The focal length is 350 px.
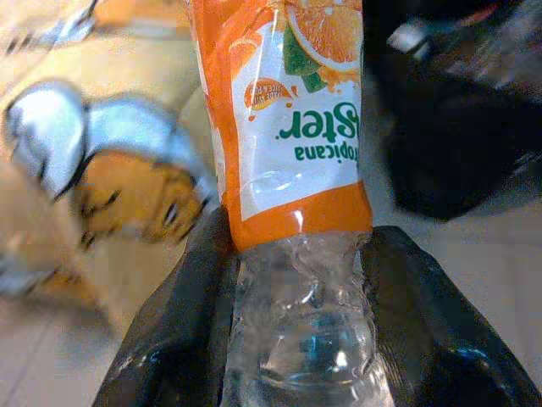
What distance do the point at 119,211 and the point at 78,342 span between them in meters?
0.673

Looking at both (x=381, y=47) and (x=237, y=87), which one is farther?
(x=381, y=47)

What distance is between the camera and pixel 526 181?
0.869 meters

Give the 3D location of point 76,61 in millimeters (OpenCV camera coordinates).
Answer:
(-206, -147, 359)

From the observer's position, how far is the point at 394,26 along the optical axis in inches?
33.25

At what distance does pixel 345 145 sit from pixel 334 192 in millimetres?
13

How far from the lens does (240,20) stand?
8.6 cm

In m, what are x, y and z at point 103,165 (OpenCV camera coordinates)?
(-0.168, -0.036, 0.341)

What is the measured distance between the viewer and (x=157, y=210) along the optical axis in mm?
367

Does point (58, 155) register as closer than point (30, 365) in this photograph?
Yes

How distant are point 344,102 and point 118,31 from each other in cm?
38.5

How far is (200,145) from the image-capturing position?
1.152 ft

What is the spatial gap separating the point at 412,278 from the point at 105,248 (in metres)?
0.403

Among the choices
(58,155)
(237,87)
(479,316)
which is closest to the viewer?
(479,316)

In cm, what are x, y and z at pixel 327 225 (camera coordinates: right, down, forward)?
(1.2, 0.5, 7.8)

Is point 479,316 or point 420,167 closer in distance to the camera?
point 479,316

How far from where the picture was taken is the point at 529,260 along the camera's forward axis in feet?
2.576

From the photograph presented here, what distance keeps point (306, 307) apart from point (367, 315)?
0.051 ft

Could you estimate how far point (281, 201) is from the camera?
79mm

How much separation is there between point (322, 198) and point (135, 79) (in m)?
0.334

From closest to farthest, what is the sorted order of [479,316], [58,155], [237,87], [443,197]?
[479,316], [237,87], [58,155], [443,197]

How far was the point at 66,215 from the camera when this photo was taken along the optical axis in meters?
0.374

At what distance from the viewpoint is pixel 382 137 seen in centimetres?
100.1
